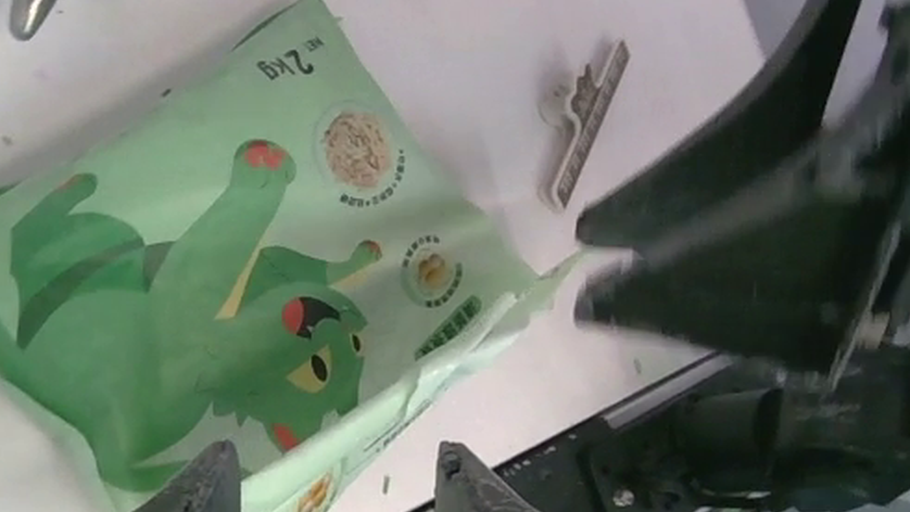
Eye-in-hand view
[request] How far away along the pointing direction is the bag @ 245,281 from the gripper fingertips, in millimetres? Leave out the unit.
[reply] 179
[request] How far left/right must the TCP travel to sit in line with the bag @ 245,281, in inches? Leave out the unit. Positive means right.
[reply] -1.7
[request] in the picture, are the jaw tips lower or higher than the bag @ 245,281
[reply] lower
